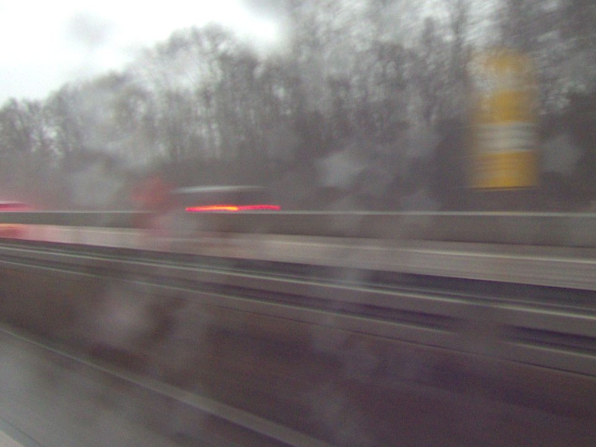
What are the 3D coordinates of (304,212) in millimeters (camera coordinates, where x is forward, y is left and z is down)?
(5238, -71, -99)

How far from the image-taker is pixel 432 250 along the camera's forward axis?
388 centimetres

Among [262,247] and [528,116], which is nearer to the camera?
[262,247]

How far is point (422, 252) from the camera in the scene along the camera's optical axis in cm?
407

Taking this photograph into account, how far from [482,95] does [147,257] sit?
1386 cm

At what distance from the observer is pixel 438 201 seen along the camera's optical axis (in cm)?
399

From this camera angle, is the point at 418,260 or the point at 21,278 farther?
the point at 21,278

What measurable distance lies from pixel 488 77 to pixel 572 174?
17.1 m

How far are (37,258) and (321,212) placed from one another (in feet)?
16.9

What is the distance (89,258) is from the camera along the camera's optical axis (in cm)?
812

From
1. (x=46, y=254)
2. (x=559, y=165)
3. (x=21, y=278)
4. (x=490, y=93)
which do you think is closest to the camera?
(x=559, y=165)

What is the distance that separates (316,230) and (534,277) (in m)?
1.79

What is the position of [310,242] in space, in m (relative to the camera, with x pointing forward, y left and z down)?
(4.82, -0.12, 0.14)

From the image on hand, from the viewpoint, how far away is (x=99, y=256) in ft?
26.9

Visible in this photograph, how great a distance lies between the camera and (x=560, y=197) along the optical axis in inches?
132

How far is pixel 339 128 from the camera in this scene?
58.2 m

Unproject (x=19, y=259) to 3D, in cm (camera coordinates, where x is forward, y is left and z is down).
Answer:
(904, 381, 47)

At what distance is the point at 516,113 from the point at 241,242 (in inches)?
693

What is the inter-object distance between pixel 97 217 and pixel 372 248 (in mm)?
4467

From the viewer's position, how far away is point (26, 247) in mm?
10227

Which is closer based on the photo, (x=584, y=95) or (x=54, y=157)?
(x=54, y=157)

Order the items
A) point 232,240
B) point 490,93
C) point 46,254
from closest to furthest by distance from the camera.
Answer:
1. point 232,240
2. point 46,254
3. point 490,93

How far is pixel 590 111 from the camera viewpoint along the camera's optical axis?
118 ft
